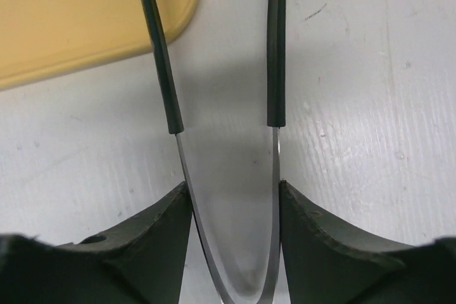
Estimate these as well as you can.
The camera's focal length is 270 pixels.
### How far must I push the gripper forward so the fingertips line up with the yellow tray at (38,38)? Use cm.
7.3

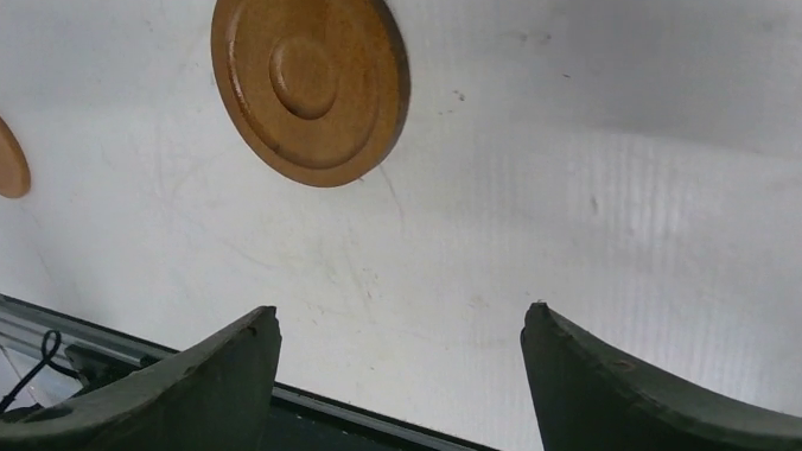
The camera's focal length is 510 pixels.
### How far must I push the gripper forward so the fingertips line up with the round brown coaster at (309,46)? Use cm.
14.4

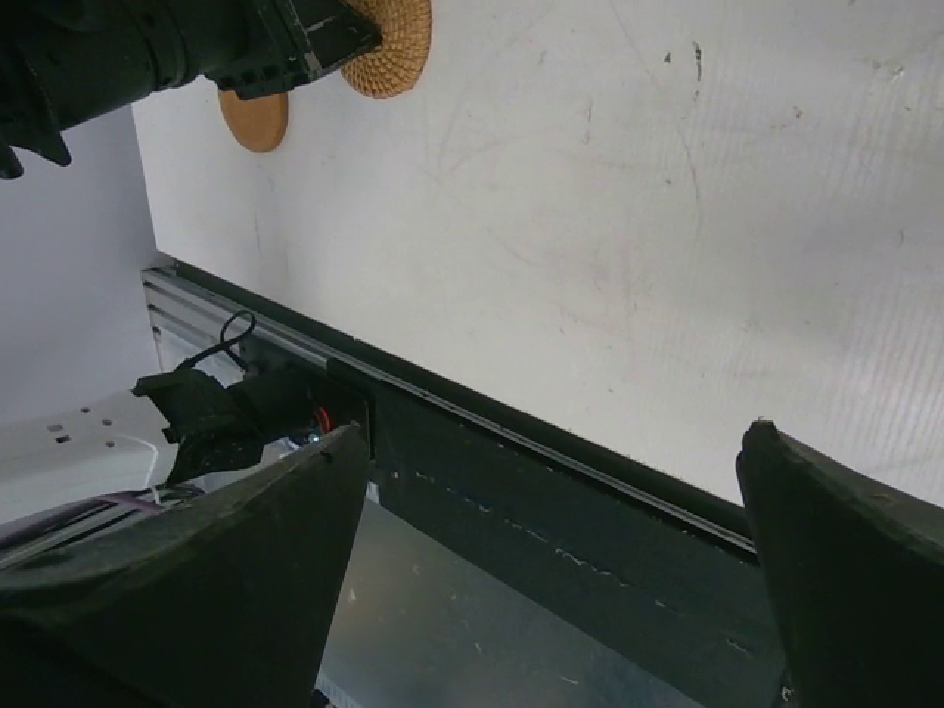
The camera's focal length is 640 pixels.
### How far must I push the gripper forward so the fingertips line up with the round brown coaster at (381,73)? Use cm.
33.9

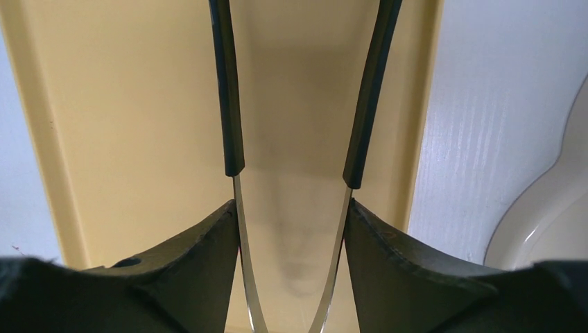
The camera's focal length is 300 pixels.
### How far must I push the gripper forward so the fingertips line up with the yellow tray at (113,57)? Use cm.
7.5

